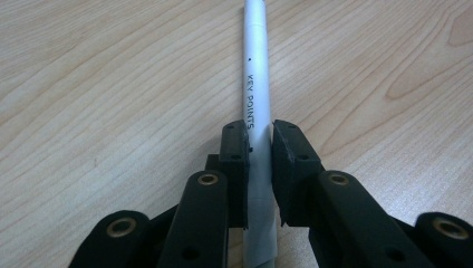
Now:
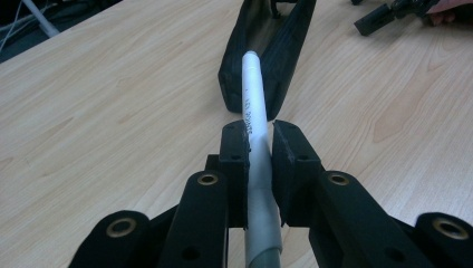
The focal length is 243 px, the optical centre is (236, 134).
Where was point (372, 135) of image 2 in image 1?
[446, 35]
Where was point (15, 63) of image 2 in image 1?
out of view
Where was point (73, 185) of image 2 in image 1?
out of view
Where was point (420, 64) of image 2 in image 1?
out of view
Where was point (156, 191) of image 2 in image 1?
[75, 61]
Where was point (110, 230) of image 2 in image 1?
on the gripper
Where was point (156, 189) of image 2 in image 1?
[76, 58]
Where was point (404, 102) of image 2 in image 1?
out of view
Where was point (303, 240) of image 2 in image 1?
hidden
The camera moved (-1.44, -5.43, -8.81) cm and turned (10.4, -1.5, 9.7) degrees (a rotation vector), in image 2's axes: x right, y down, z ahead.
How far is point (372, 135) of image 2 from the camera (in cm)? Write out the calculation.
In image 1: (446, 35)
Lens distortion: small
Corrected for the turn = (446, 35) rotated by (-10.4, 1.5, -9.7) degrees = (427, 50)
Parallax in y = 50 - 135 = -85 px
Pixels from centre = 50 - 134 = -84 px
Depth = (focal length × move down - pixels from centre × move ahead) / parallax = (243 × (-5.43) - (-84) × (-8.81)) / (-85) = (-1319.49 - 740.04) / (-85) = -2059.53 / (-85) = 24.2 cm
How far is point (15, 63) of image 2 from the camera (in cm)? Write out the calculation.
In image 1: out of view, so can't triangulate
Estimated depth ≈ 36.6 cm
